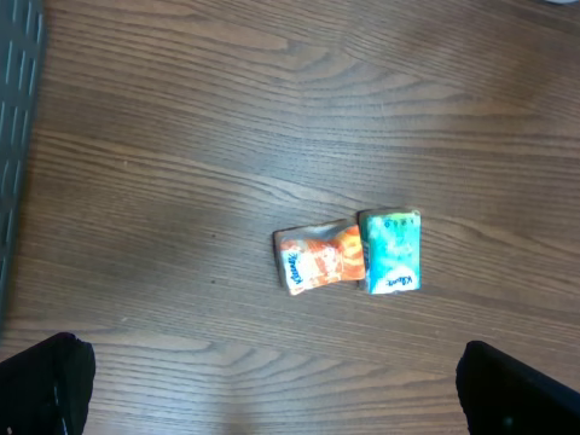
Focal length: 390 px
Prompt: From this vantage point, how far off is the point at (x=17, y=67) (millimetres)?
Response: about 250 millimetres

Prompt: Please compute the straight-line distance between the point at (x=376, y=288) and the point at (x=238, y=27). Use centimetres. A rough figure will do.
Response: about 26 centimetres

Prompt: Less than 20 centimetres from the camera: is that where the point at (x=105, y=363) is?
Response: nope

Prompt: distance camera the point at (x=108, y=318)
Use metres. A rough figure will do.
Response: about 0.34 metres

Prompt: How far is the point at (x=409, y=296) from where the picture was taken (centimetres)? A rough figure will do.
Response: about 40 centimetres

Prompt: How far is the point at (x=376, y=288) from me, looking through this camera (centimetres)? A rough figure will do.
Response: about 36 centimetres

